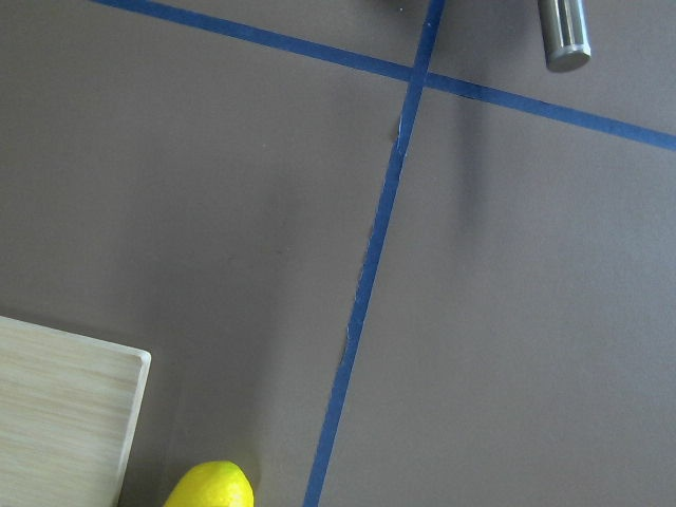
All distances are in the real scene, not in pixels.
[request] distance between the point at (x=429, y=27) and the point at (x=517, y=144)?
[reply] around 3.9 inches
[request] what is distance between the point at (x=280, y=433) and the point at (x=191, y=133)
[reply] around 8.4 inches
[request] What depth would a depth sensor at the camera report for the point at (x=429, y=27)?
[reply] around 13.2 inches
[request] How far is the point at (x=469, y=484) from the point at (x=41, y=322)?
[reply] around 12.3 inches
